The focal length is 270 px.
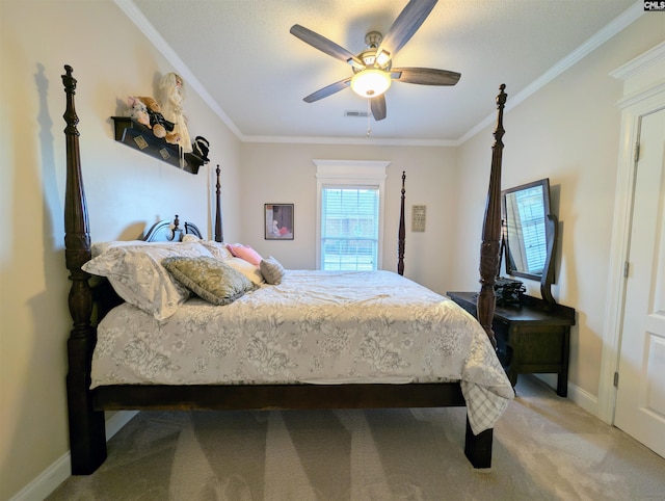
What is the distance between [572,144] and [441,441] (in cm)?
245

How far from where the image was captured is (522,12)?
1.75 meters

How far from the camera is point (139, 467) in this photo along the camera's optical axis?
1.42 meters

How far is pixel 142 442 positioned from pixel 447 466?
1762 millimetres

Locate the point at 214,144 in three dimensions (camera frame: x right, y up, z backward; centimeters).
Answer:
(-141, 126, -320)

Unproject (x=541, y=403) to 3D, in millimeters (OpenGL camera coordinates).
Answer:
(1600, -1171, -2041)

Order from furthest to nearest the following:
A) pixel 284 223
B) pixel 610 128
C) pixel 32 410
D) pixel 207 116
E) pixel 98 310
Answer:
pixel 284 223 > pixel 207 116 > pixel 610 128 > pixel 98 310 > pixel 32 410

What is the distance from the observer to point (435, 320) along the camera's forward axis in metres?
1.40

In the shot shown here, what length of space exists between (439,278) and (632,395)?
2658 millimetres

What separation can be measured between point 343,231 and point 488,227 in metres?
2.90

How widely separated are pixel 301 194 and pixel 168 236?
2.30m

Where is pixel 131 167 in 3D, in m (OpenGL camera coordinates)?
(-1.38, 0.57, -1.83)

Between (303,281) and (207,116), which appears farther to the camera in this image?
(207,116)

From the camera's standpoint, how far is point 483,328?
1537 millimetres

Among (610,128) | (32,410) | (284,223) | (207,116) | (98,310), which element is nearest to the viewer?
(32,410)

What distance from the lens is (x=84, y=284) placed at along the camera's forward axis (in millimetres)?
1327

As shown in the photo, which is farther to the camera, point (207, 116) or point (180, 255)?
point (207, 116)

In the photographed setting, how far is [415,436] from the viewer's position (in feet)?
5.50

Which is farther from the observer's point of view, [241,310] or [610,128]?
[610,128]

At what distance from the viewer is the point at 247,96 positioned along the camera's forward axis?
2.88 metres

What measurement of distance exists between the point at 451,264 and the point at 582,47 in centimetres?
286

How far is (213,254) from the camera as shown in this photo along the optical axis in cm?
216

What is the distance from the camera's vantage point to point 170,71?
89.3 inches
